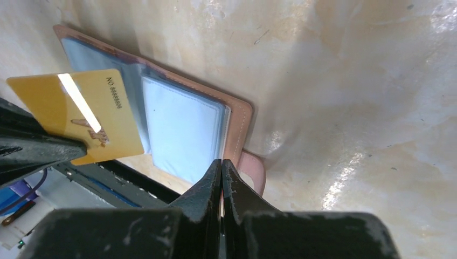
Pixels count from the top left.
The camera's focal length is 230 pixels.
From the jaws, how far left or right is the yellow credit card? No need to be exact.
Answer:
About 9 centimeters left.
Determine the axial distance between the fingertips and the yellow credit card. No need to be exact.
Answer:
I'd say 2 centimeters.
